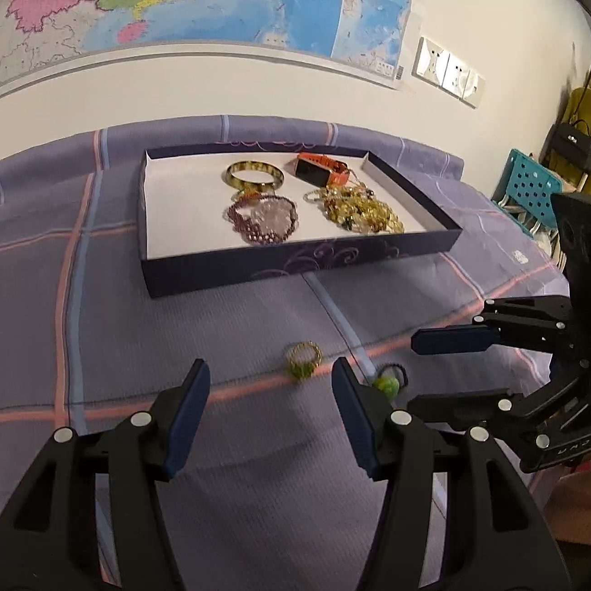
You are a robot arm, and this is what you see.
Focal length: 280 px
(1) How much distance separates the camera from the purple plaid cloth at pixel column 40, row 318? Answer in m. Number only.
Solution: 0.133
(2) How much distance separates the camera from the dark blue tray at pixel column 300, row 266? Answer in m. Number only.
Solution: 0.190
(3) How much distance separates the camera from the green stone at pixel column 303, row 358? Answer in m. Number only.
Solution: 0.153
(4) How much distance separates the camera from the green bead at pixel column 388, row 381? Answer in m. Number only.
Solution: 0.140
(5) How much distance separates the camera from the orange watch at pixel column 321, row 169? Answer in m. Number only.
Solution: 0.278
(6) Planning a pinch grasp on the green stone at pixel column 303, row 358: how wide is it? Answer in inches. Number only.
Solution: 0.8
